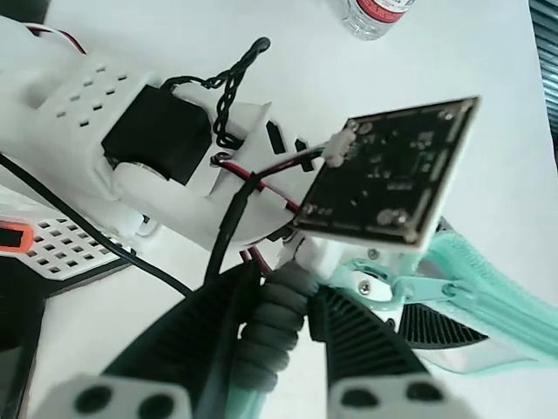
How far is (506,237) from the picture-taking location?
1.629 ft

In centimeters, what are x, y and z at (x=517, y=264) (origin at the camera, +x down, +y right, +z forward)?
(6.8, 28.6, 49.1)

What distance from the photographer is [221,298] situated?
0.113 m

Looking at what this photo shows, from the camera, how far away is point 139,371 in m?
0.084

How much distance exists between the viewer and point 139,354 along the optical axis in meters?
0.089

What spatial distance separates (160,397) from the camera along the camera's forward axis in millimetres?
75

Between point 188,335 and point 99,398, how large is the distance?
0.089 feet

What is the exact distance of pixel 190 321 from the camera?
102 millimetres

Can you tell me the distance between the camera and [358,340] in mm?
97

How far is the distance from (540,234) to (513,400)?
0.215 meters

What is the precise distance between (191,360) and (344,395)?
0.035m

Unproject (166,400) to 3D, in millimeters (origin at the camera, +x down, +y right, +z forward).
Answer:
(36, -23, 75)

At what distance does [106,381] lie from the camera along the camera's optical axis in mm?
77
